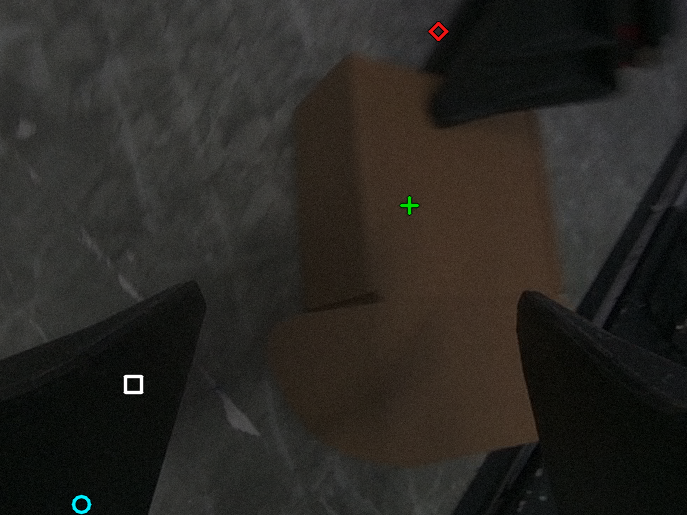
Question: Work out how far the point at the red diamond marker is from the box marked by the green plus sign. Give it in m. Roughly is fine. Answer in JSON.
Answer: {"answer_m": 0.17}

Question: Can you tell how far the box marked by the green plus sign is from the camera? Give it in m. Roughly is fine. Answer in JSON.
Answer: {"answer_m": 0.22}

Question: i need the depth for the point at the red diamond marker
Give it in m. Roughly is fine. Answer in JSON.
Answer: {"answer_m": 0.34}

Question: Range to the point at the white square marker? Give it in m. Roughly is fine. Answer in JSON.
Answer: {"answer_m": 0.11}

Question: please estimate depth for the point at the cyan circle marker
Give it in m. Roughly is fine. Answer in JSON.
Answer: {"answer_m": 0.10}

